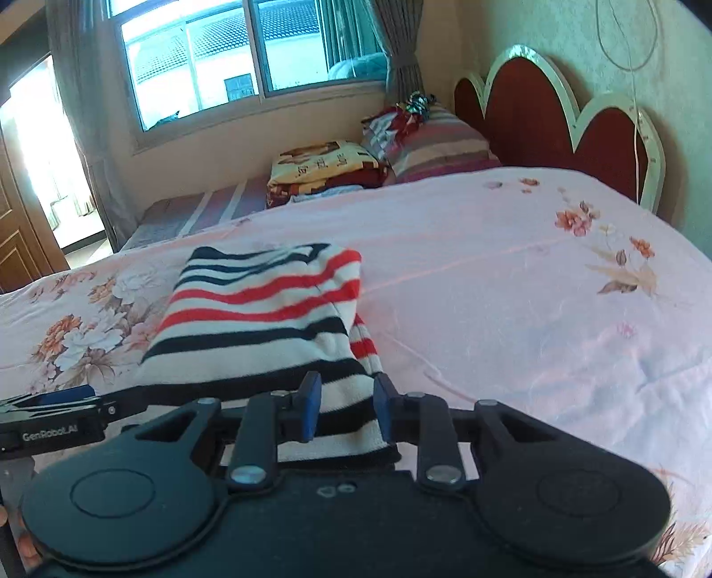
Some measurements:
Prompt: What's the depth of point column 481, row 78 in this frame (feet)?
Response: 4.5

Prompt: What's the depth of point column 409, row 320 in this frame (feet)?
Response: 1.0

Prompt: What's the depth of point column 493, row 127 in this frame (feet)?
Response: 4.5

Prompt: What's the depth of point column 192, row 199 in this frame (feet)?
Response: 5.5

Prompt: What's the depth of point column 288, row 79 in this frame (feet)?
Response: 6.0

